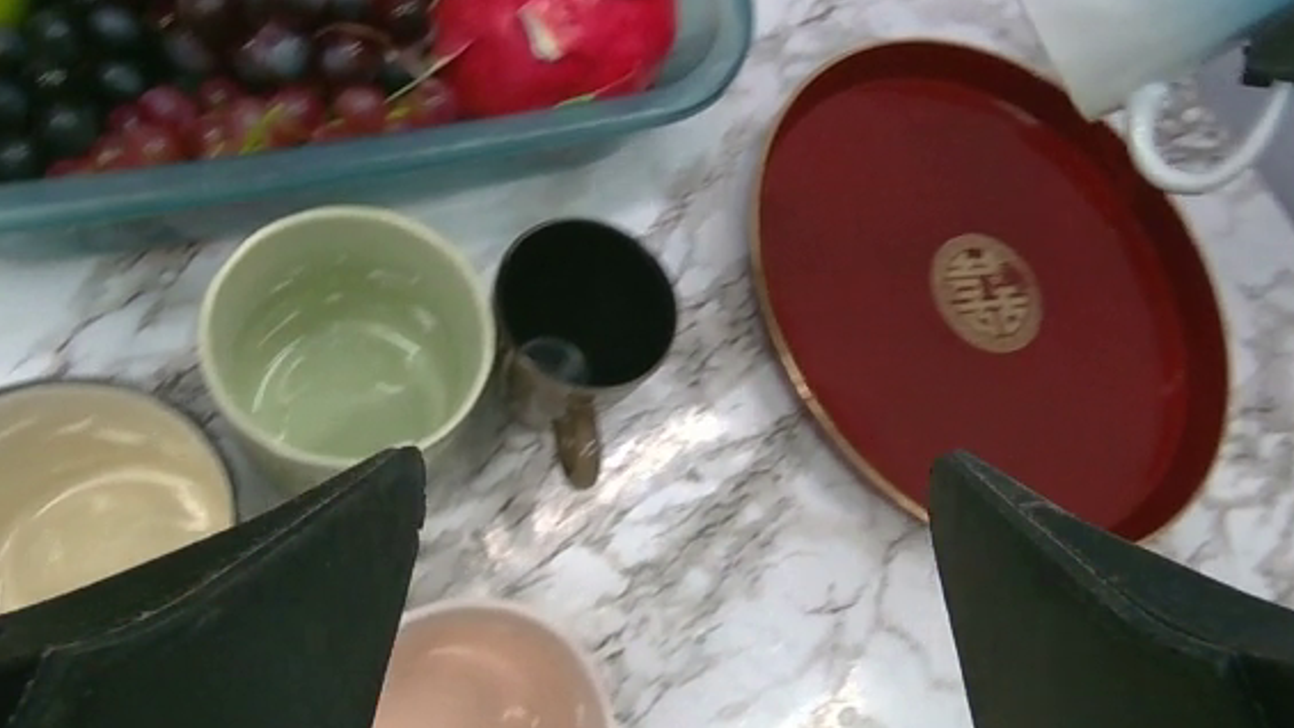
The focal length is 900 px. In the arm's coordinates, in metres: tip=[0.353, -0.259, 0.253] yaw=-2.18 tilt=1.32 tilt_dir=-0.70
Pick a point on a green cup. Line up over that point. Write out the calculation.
Green cup: pixel (342, 337)
Going straight down, the gripper lands at: (520, 610)
Offset right in the picture ≈ -0.069 m
Offset up in the picture ≈ 0.113 m
Picture right, in the arm's axes = (cos(yaw), sin(yaw)) = (cos(-2.18), sin(-2.18)) = (-0.572, -0.820)
Picture up, in the arm's axes = (-sin(yaw), cos(yaw)) = (0.820, -0.572)
Move = offset right × picture right + offset up × picture up = -0.069 × (-0.572, -0.820) + 0.113 × (0.820, -0.572) = (0.132, -0.008) m
Target = tip + move = (0.353, -0.259) + (0.132, -0.008) = (0.485, -0.267) m
Length of the move = √(0.132² + (-0.008)²) = 0.132 m
Lined up to begin with (within 0.02 m)? 0.132 ≥ 0.02, so no
